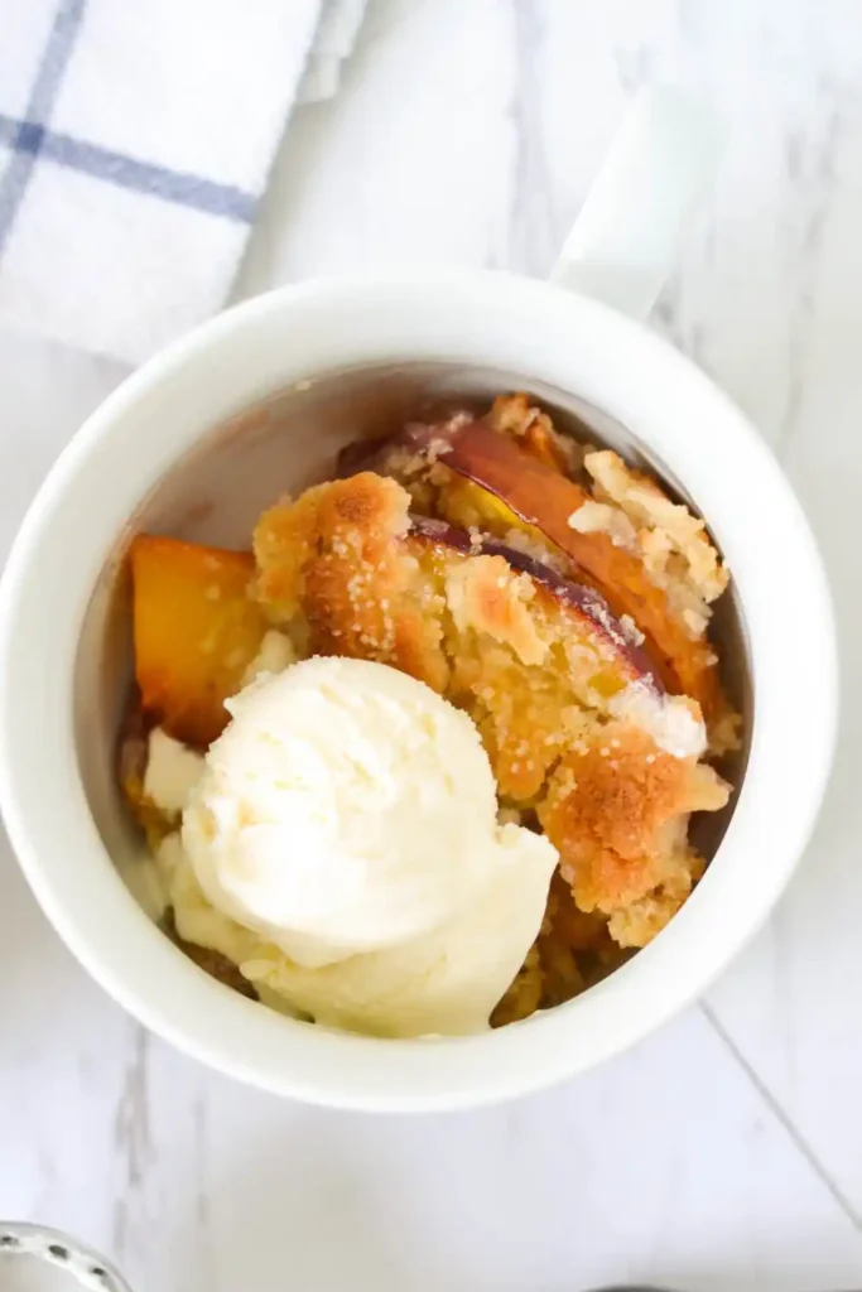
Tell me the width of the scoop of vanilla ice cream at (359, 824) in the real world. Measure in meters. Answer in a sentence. The estimated width of the scoop of vanilla ice cream at (359, 824) is 0.045 m.
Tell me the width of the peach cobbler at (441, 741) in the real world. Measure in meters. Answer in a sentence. The estimated width of the peach cobbler at (441, 741) is 0.080 m.
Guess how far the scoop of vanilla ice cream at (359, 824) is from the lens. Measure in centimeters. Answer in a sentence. The scoop of vanilla ice cream at (359, 824) sits 27.8 cm from the camera.
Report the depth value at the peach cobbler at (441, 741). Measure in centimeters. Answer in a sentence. The peach cobbler at (441, 741) appears at a camera distance of 28.0 cm.
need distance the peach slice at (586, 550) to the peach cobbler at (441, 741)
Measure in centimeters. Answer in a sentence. The distance of the peach slice at (586, 550) from the peach cobbler at (441, 741) is about 2.9 cm.
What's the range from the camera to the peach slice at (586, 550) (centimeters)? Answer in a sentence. The peach slice at (586, 550) sits 28.5 cm from the camera.
